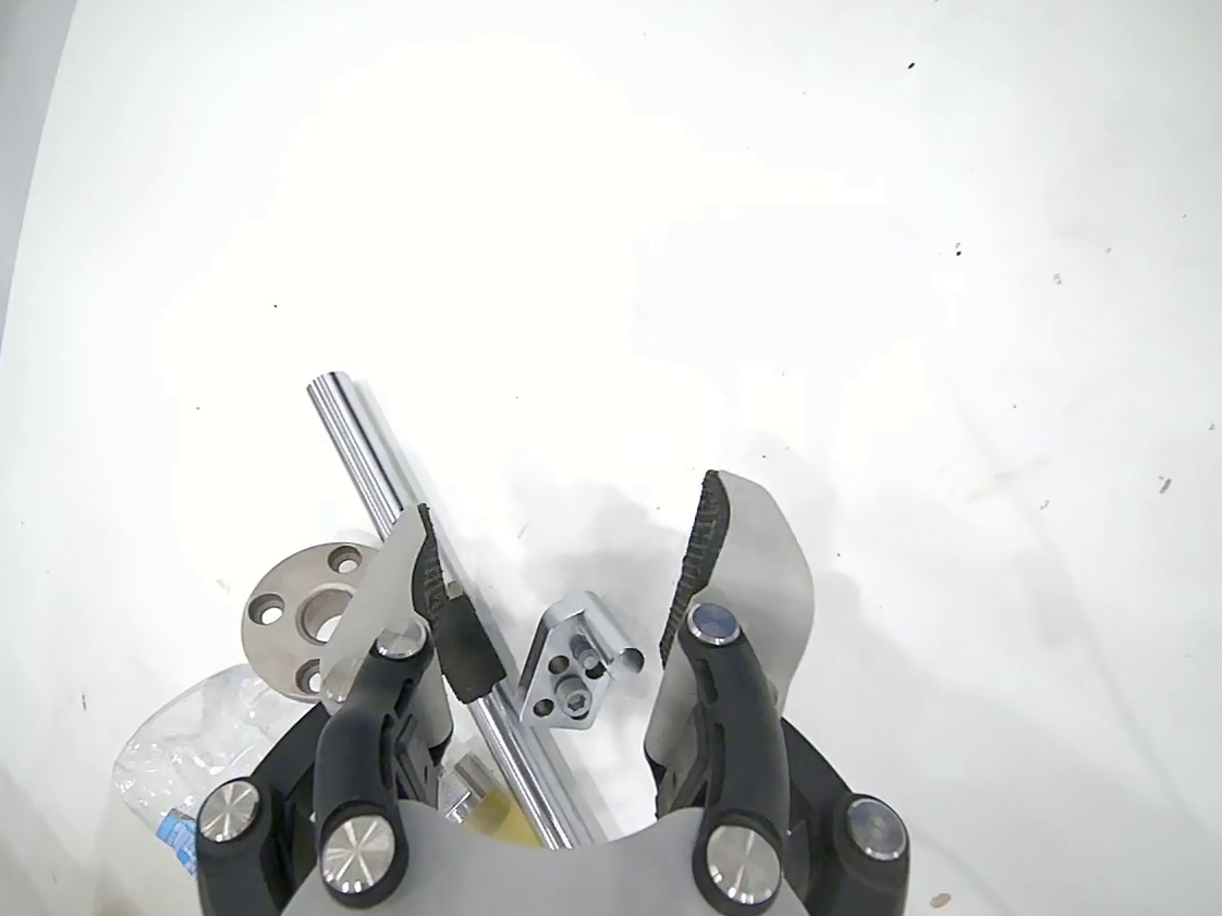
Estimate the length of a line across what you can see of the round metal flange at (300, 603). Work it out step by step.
True size ≈ 4.8 cm
Edge pixels: (268, 685), (325, 544)
Size in pixels = √((325 − 268)² + (685 − 544)²) = 152 px
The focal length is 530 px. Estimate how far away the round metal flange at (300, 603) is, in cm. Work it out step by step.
Distance from the camera = focal length × true size ÷ size in pixels = 530 × 4.8 ÷ 152 = 16.7 cm
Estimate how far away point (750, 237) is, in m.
0.134
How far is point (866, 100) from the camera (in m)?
0.120
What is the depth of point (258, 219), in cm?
20.5
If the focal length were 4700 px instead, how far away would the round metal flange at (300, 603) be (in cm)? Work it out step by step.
Distance from the camera = focal length × true size ÷ size in pixels = 4700 × 4.8 ÷ 152 = 148.4 cm
